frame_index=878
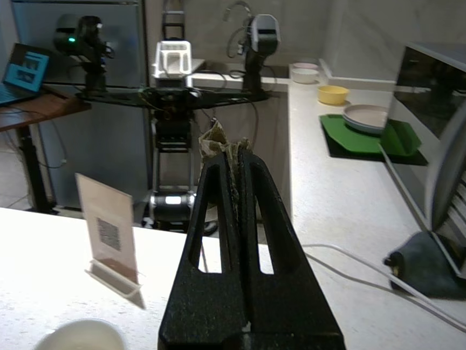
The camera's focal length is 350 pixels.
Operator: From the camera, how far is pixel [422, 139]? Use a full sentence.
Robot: Pixel [422, 139] sits 66.8 centimetres from the camera.
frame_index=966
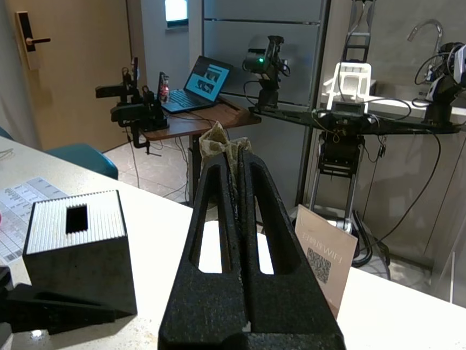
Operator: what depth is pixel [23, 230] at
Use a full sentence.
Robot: Seen from the camera, pixel [23, 230] lies at a depth of 70.0 centimetres.
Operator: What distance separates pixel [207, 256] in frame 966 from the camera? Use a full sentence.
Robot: From the look of it, pixel [207, 256] in frame 966 is 63.4 centimetres from the camera.
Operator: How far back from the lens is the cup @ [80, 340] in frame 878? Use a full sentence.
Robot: The z-distance from the camera to the cup @ [80, 340] in frame 878 is 32.6 centimetres.
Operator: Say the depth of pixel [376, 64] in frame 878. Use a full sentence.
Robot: From where the picture was taken, pixel [376, 64] in frame 878 is about 143.5 centimetres away.
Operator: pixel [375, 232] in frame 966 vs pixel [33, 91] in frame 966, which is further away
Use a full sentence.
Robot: Checking pixel [375, 232] in frame 966 against pixel [33, 91] in frame 966, the farther from the camera turns out to be pixel [33, 91] in frame 966.
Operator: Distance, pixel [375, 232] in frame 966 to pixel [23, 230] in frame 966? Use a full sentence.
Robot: The actual distance between pixel [375, 232] in frame 966 and pixel [23, 230] in frame 966 is close to 150.6 centimetres.
